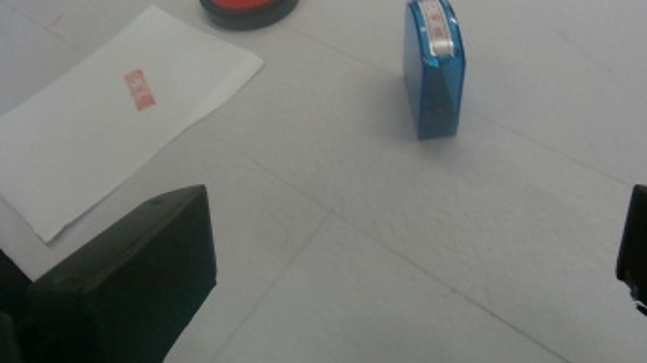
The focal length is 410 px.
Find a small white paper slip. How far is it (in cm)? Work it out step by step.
Pixel: (68, 143)
Endpoints: (3, 195), (206, 34)
Size in pixels = √((206 - 3)² + (195 - 34)²) = 259 px
True size ≈ 14.8 cm
Depth = focal length × true size / size in pixels = 410 × 14.8 / 259 = 23.4 cm
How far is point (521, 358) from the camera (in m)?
0.16
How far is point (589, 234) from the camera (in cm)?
18.9
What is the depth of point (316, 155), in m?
0.22
